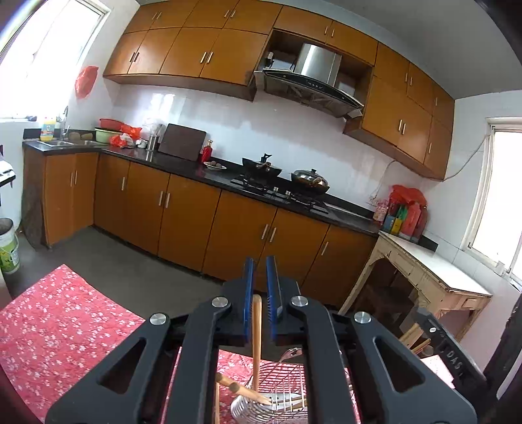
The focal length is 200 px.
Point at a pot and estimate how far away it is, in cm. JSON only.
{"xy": [309, 180], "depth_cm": 143.2}
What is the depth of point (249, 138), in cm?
173.5
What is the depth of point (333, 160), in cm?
175.2
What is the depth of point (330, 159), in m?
1.750
